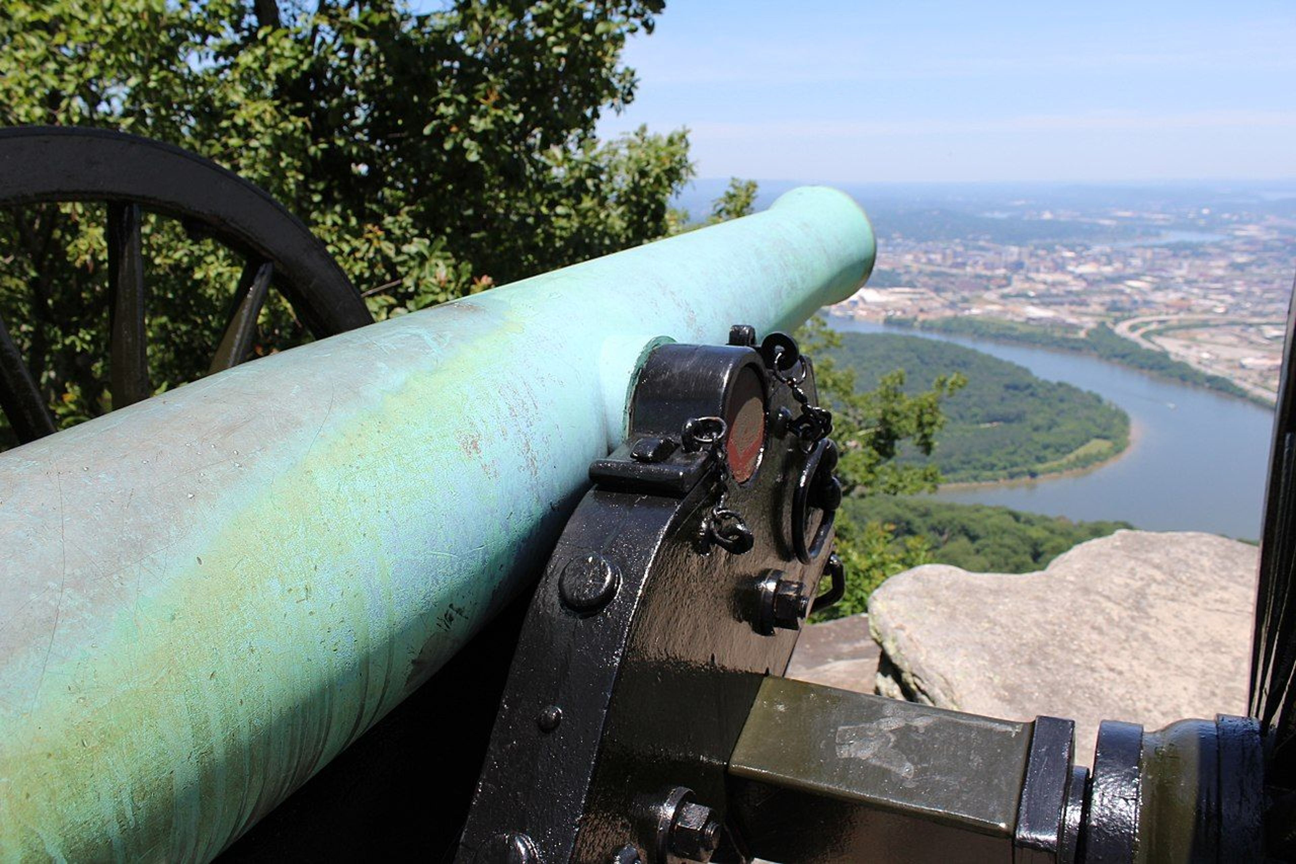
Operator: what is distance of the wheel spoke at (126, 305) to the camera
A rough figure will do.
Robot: Roughly 9 feet
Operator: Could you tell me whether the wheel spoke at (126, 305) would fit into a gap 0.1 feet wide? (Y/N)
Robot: N
